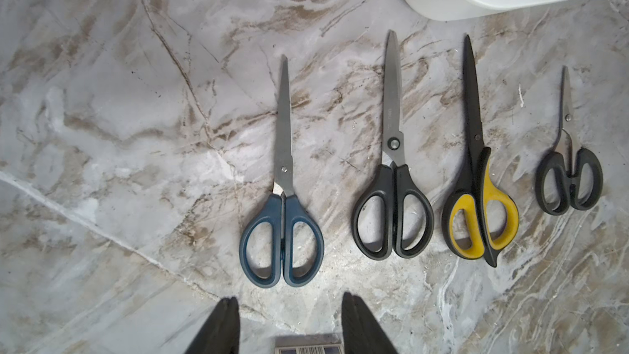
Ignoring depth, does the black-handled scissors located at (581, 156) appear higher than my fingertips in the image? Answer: Yes.
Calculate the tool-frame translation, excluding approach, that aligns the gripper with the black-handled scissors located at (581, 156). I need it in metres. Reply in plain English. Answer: To line the gripper up with the black-handled scissors located at (581, 156) in its own frame, it should move 0.244 m right and 0.023 m down.
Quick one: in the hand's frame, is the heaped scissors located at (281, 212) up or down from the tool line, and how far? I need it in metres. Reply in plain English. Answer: The up/down offset of the heaped scissors located at (281, 212) from the tool axis, in the gripper's own frame, is 0.051 m down.
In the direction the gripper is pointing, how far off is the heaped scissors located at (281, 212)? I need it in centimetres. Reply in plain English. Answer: Along where the gripper points, the separation between its tips and the heaped scissors located at (281, 212) is 11.3 cm.
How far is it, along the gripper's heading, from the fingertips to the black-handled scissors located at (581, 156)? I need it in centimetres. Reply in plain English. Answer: The gripper's remaining advance to be level with the black-handled scissors located at (581, 156) is 14.7 cm.
